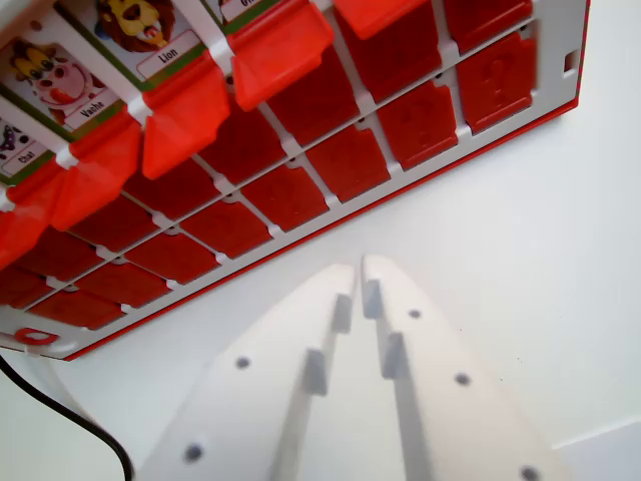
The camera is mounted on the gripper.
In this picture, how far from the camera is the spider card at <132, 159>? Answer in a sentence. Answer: I can't tell, because I don't see any spider card.
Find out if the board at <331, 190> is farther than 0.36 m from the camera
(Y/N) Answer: N.
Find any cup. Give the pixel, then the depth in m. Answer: I can't tell, because I don't see any cup.
